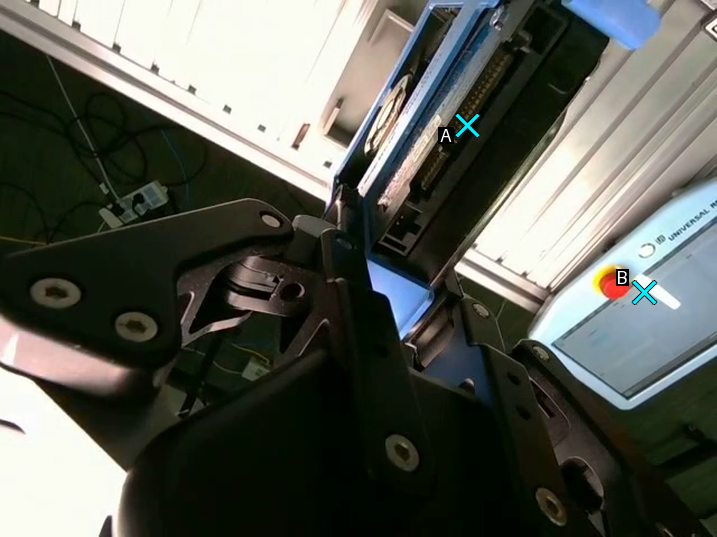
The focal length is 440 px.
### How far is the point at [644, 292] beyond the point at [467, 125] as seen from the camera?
About 39.8 cm.

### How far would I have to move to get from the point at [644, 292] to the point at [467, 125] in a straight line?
About 50.9 cm.

